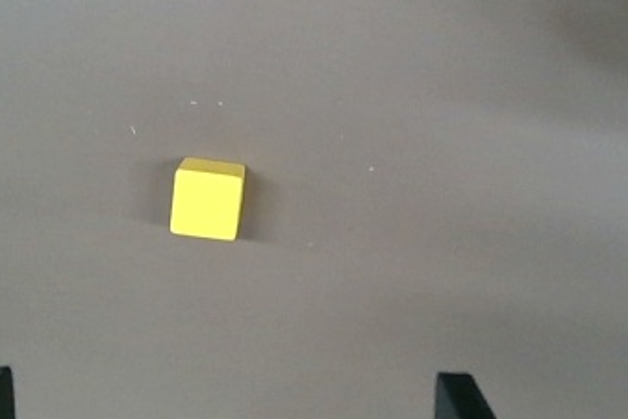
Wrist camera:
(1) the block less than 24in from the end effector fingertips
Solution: yes
